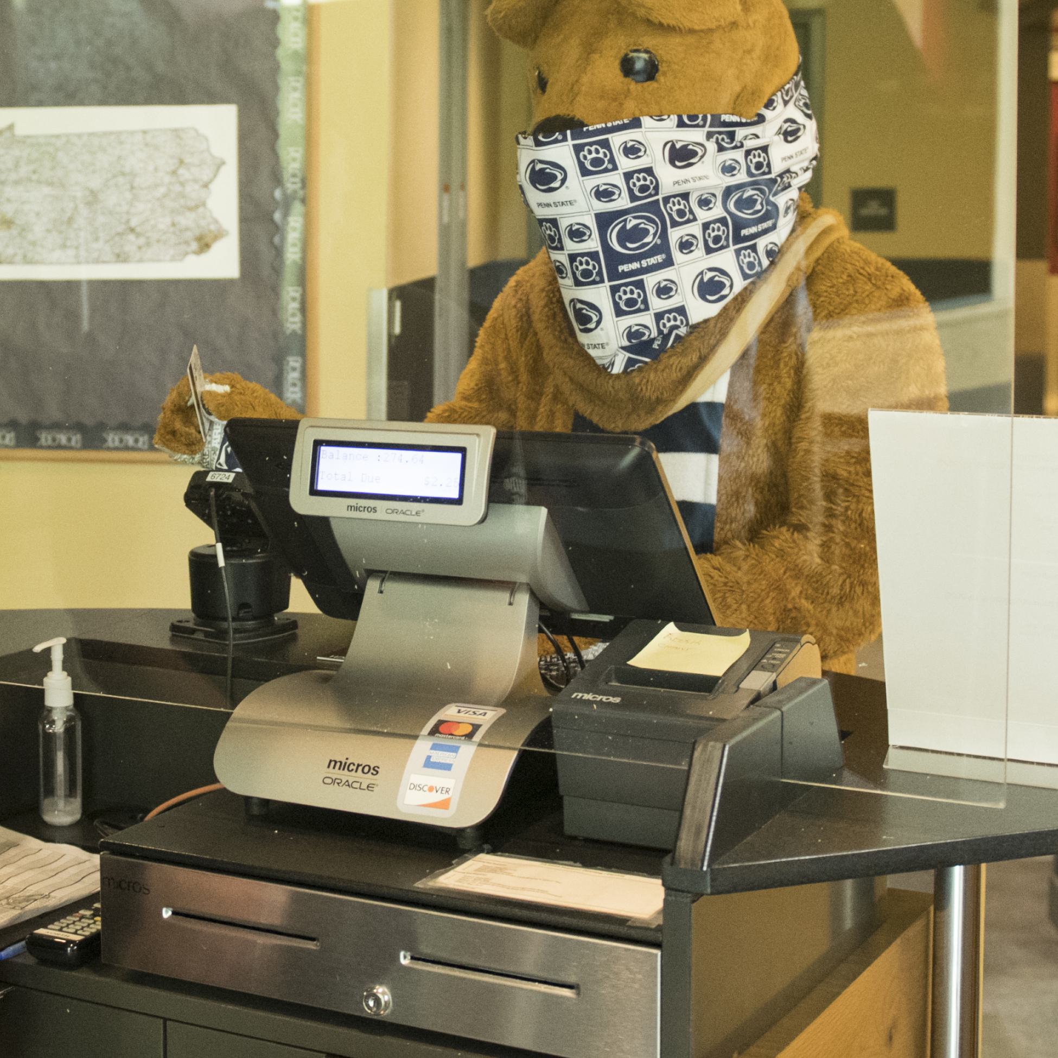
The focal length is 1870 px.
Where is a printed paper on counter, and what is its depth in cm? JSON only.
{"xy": [556, 885], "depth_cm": 139.0}
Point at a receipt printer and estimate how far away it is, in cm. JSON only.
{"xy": [679, 711], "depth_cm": 137.7}
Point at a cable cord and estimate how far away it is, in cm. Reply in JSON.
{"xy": [227, 596], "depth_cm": 172.6}
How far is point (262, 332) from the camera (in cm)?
172.5
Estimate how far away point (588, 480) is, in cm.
147.0
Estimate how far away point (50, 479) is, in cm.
181.5
